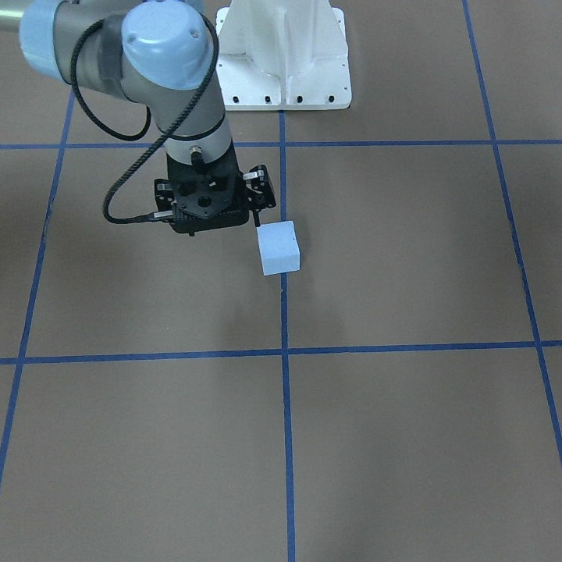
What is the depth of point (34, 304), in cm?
84.6
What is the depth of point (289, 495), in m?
0.750
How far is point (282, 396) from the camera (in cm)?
80.6
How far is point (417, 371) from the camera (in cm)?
83.3
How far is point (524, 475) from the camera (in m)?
0.774
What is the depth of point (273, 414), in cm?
79.4
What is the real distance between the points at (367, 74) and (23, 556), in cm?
98.1
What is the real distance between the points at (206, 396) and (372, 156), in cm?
52.0
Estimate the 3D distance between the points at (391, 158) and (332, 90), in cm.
18.0
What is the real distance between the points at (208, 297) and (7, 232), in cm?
35.5
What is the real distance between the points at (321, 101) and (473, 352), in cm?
54.3
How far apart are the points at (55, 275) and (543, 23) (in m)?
1.097
